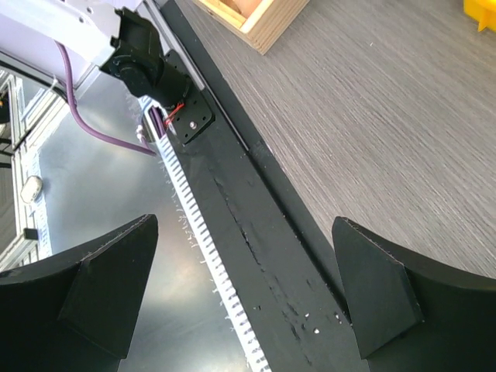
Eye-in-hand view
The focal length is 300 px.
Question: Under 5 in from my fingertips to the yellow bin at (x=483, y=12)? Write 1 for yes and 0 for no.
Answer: 0

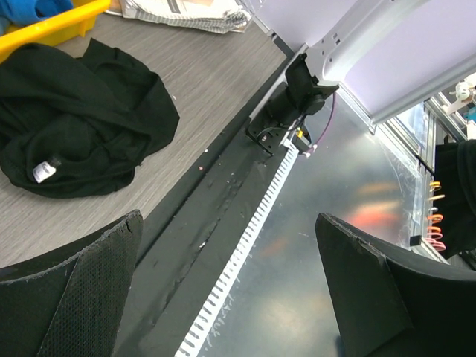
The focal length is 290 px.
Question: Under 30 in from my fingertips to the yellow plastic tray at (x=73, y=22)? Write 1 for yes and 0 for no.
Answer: 1

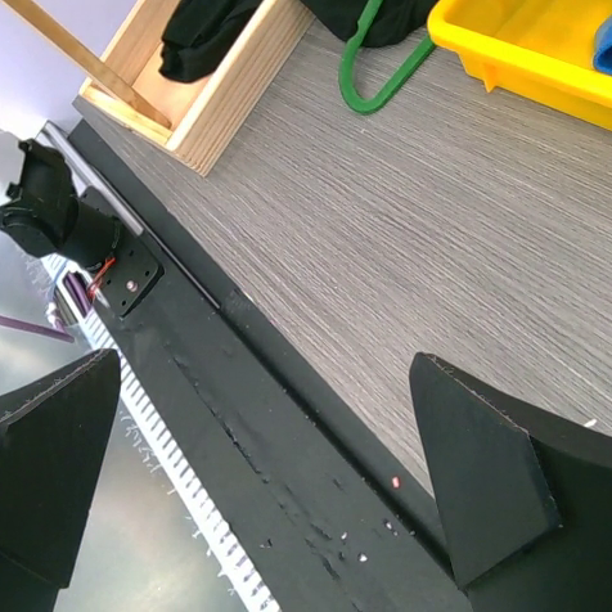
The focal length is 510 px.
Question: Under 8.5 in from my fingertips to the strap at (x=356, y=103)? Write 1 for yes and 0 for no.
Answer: 0

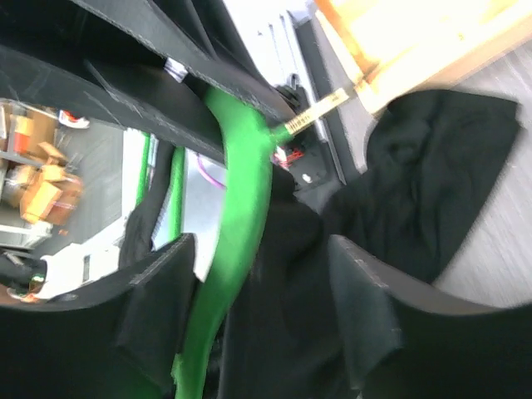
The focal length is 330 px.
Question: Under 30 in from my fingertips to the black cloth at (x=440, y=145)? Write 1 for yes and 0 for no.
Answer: 1

